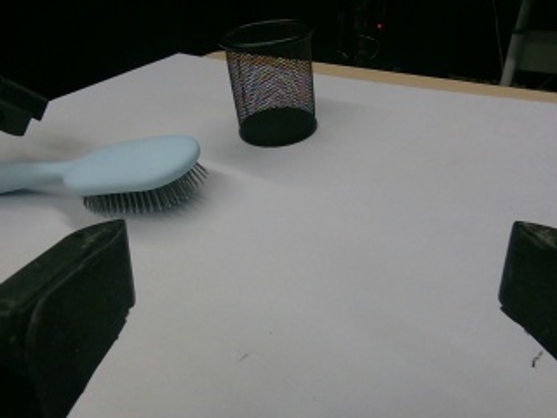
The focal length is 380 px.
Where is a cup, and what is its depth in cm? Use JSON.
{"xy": [267, 47], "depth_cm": 31.4}
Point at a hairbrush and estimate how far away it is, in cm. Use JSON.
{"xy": [136, 178], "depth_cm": 27.4}
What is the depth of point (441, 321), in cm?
20.1
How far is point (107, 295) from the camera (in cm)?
7.4
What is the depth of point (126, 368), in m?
0.20
